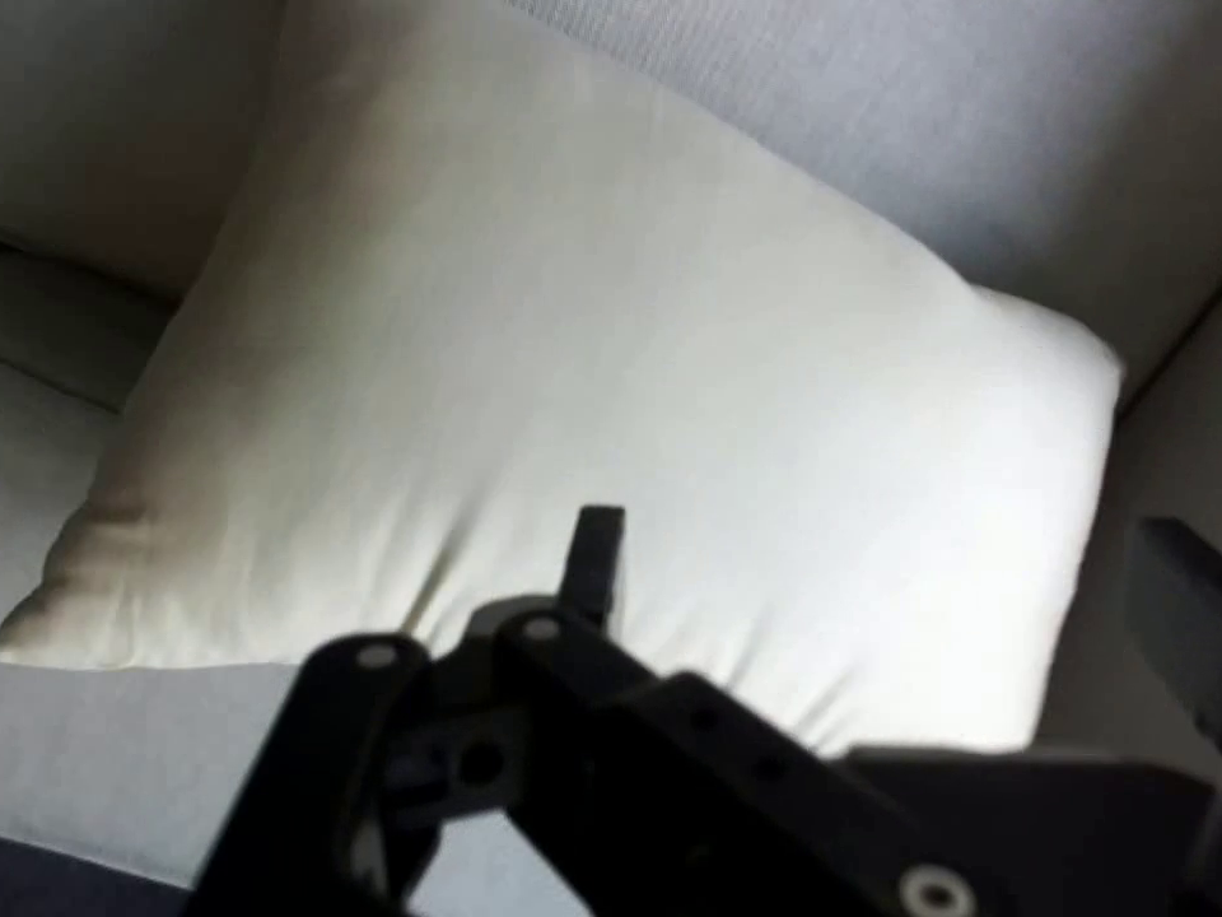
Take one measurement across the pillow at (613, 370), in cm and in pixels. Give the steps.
Physical size ≈ 38.1 cm
Edges: (173, 323), (1110, 424)
Size in pixels = sqrt((1110 - 173)^2 + (424 - 323)^2) = 942 px
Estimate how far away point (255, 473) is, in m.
0.288
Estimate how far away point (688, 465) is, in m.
0.318
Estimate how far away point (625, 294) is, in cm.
31.5
